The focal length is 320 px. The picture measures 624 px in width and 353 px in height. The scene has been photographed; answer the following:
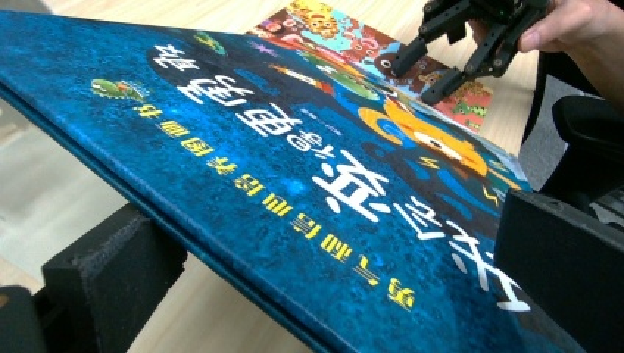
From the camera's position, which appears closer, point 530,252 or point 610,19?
point 530,252

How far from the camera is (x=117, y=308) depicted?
0.197 ft

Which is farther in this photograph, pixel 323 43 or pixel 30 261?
pixel 323 43

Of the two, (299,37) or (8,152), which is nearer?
(8,152)

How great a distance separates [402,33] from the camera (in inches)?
17.41

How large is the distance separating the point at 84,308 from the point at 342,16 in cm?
40.3

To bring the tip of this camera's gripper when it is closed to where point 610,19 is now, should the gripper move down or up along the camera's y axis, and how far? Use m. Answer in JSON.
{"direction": "up", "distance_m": 0.150}

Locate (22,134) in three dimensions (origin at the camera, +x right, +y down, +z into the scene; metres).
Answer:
(-0.240, -0.035, 0.263)

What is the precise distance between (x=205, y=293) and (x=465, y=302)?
0.192 meters

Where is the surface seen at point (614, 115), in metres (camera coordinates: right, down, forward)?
(0.395, -0.080, 0.414)

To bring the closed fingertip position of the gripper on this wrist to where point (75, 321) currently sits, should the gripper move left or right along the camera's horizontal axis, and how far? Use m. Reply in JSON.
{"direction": "left", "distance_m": 0.050}

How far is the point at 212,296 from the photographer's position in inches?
8.87

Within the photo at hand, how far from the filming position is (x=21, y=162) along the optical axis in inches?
9.86

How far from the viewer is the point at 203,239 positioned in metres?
0.065

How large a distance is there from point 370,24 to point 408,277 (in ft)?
1.427

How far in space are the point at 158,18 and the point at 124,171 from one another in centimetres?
38.2

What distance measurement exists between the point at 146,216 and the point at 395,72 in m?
0.310

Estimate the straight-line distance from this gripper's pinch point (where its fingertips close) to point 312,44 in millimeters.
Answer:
275

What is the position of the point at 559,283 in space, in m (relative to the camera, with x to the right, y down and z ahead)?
(0.055, 0.024, 0.071)

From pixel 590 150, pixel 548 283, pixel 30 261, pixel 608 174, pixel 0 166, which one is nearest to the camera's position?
pixel 548 283

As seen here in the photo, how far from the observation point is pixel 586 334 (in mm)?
66

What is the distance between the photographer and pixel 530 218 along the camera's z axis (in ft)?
0.251

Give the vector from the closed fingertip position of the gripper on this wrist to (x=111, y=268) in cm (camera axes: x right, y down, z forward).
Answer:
(-4.6, 0.9, -5.5)

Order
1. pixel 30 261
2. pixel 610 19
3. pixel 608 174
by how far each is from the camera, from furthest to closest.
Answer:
pixel 608 174 > pixel 610 19 > pixel 30 261

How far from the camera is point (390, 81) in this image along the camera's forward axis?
0.333 meters

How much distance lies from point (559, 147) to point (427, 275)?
169.2 centimetres

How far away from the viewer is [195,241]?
0.066 metres
